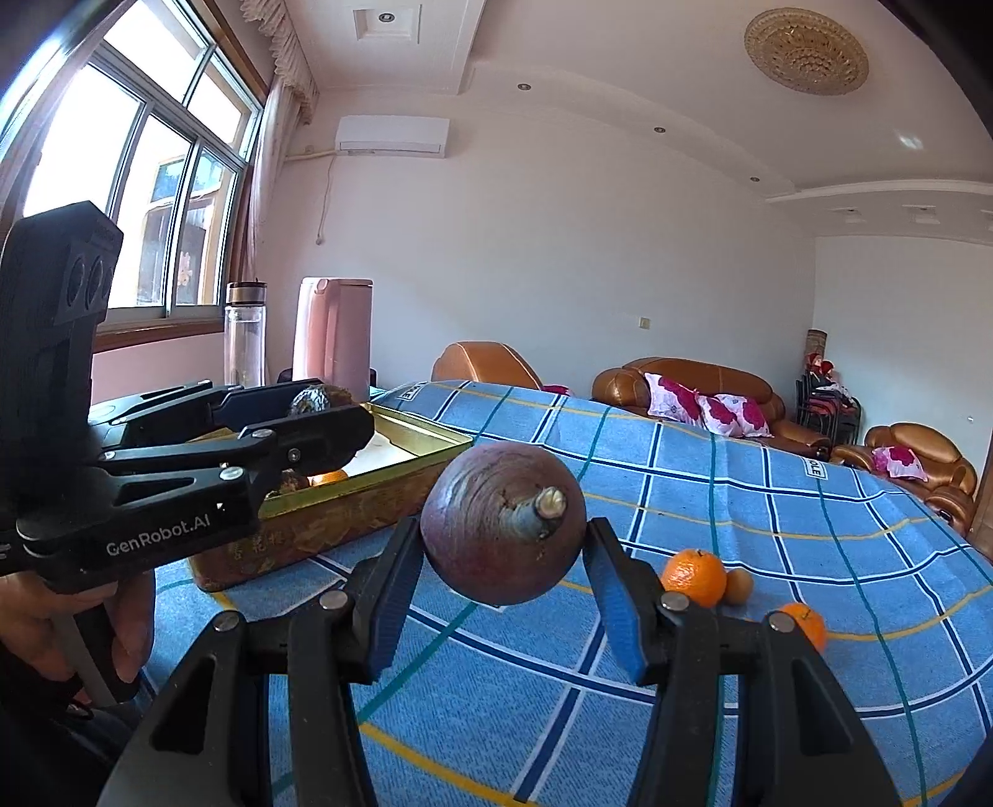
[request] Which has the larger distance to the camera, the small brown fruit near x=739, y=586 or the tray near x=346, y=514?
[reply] Of the small brown fruit near x=739, y=586 and the tray near x=346, y=514, the more distant from the viewpoint is the tray.
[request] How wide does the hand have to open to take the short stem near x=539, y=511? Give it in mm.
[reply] A gripper closing on the short stem near x=539, y=511 needs an opening of about 10 millimetres.
